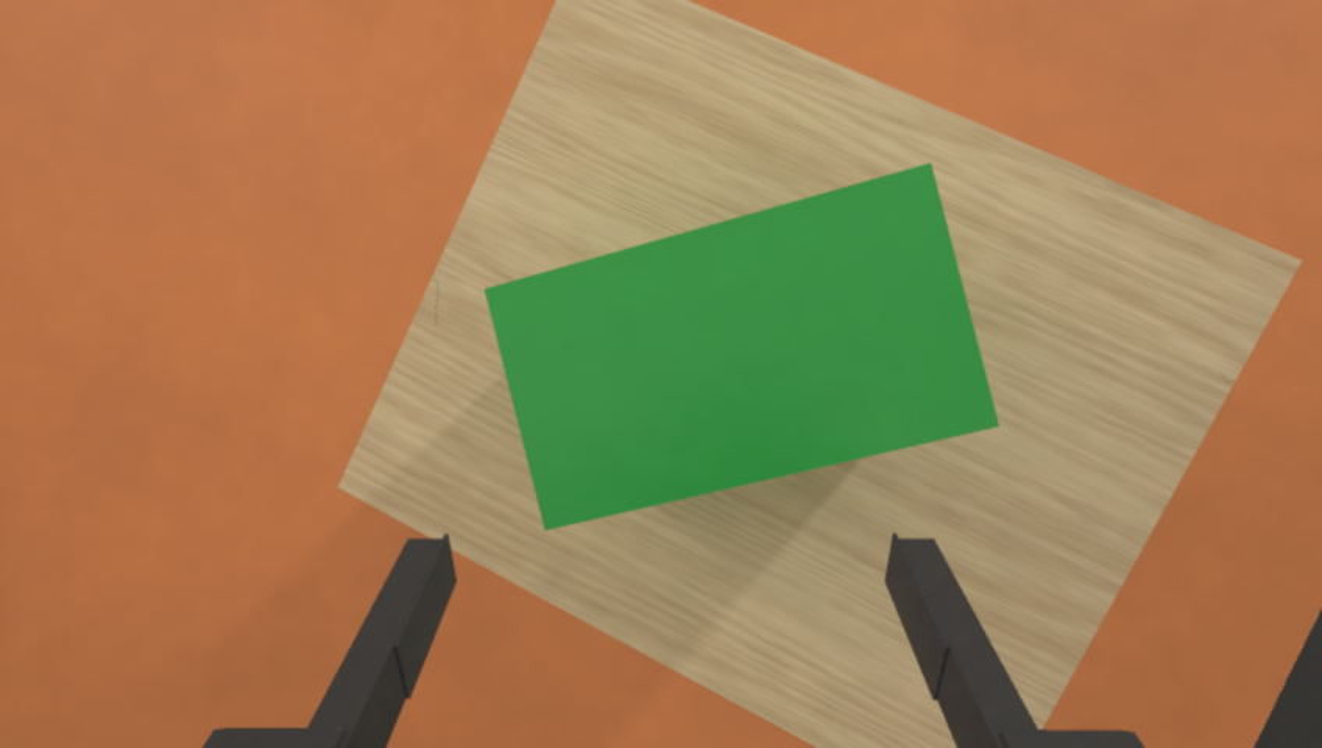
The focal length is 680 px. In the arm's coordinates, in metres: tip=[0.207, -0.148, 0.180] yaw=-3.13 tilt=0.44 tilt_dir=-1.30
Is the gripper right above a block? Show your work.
Block: pixel (742, 351)
Where the gripper would land: (708, 460)
Error right in the image: about 0.012 m
Error up in the image: about 0.037 m
Image right, in the arm's axes = (cos(yaw), sin(yaw)) = (cos(-3.13), sin(-3.13)) = (-1.000, -0.012)
Image up, in the arm's axes = (-sin(yaw), cos(yaw)) = (0.012, -1.000)
Move = error right * image right + error up * image up = 0.012 * (-1.000, -0.012) + 0.037 * (0.012, -1.000) = (-0.012, -0.037) m
Goal = tip + move = (0.207, -0.148) + (-0.012, -0.037) = (0.195, -0.185) m
Distance to move = sqrt((-0.012)^2 + (-0.037)^2) = 0.039 m
Lined up (within 0.02 m)? 0.039 >= 0.02, so no
